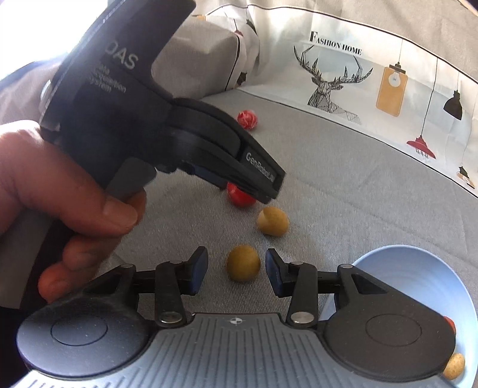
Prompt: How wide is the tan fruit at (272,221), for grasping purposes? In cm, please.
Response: I'd put it at 2.9 centimeters.

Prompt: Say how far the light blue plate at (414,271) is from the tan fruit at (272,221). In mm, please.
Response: Close to 152 millimeters.

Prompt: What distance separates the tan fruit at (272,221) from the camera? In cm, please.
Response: I'd say 19.5 centimeters.

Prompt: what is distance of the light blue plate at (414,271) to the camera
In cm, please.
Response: 15.7 centimeters from the camera.

